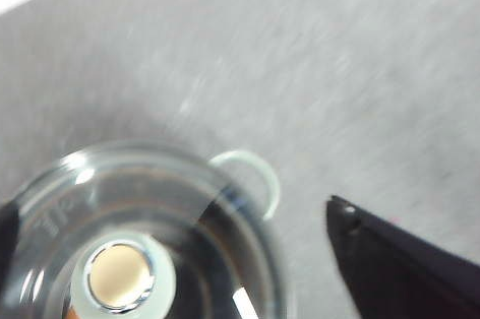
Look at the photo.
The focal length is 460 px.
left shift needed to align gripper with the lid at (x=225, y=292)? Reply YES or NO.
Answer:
NO
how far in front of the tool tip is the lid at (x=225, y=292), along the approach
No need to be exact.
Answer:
That'd be 21 centimeters.
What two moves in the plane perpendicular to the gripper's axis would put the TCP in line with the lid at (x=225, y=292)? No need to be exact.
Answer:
It's 5 centimeters right and 21 centimeters down.
